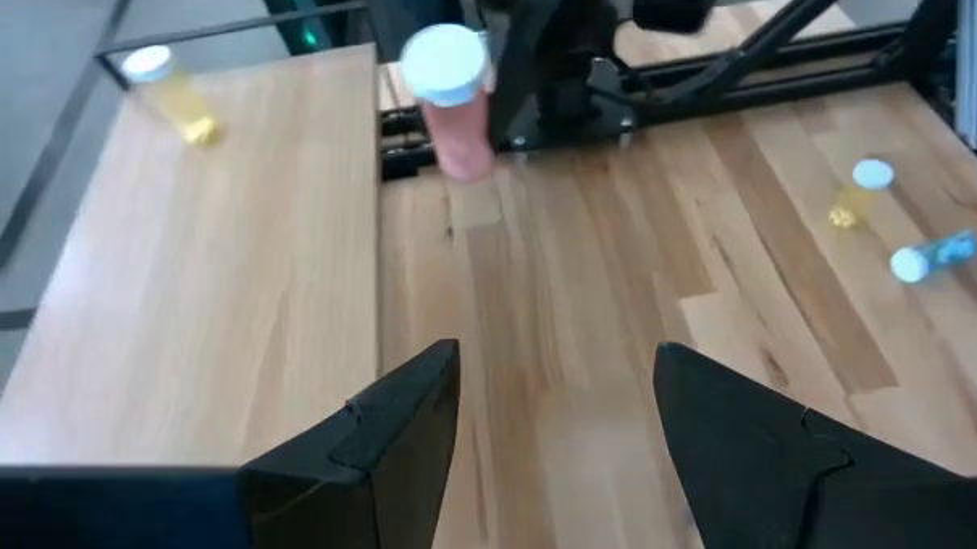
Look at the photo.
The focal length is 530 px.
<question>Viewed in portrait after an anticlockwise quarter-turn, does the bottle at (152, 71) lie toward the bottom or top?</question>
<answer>Bottom.</answer>
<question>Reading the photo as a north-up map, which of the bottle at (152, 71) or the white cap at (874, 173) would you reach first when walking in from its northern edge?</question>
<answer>The bottle.</answer>
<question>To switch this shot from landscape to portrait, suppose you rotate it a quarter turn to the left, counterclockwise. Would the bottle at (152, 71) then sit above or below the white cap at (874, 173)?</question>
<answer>Below.</answer>
